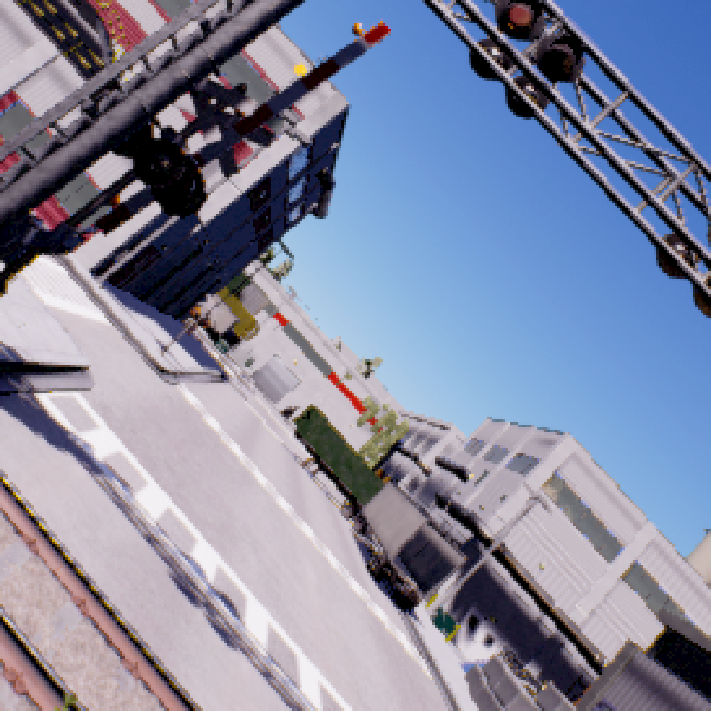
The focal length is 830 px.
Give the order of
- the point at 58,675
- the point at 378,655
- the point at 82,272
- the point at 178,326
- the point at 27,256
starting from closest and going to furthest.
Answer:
the point at 58,675 → the point at 27,256 → the point at 378,655 → the point at 82,272 → the point at 178,326

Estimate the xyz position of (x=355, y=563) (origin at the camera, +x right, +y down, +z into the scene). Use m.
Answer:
(0.20, 9.27, 42.77)

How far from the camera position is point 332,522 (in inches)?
1968

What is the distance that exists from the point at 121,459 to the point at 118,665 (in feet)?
25.5

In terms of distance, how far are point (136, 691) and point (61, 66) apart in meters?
31.4

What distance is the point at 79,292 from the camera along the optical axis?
29252 millimetres

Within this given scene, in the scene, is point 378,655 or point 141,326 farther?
point 141,326

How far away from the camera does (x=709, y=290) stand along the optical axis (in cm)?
1181

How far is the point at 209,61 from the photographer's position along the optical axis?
10784 mm

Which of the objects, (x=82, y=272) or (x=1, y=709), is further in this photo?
(x=82, y=272)

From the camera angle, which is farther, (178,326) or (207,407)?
(178,326)

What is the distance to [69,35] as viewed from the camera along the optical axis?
4220 centimetres

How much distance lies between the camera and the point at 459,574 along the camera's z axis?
59515mm

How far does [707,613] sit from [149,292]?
43.4 m

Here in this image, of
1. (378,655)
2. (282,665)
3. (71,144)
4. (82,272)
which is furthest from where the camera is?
(82,272)

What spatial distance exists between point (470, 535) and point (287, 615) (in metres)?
43.9

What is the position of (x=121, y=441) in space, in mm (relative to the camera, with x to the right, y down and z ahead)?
(-4548, 1471, 17611)

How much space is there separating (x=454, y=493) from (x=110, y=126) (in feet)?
214

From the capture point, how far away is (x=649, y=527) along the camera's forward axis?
60694 millimetres

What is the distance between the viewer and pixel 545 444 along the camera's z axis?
63.8 m

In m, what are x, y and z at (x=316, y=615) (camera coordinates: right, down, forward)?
(-0.83, 5.97, 22.27)

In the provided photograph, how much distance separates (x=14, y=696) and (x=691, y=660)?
50.7 m

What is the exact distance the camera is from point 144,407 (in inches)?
912
